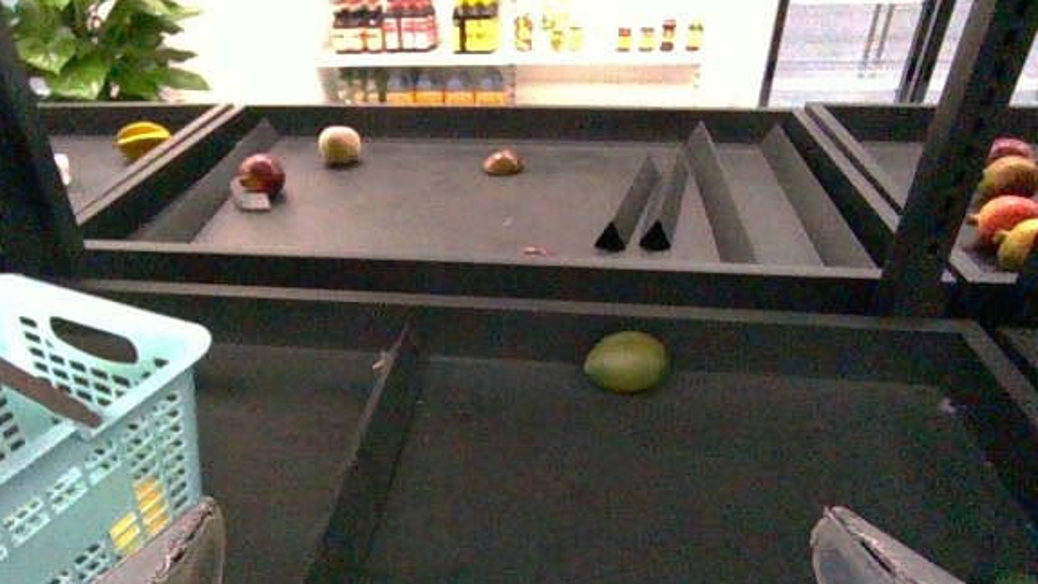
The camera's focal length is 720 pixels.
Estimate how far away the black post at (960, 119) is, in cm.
70.9
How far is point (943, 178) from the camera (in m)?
0.753
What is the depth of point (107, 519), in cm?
51.0
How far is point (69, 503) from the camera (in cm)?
47.2
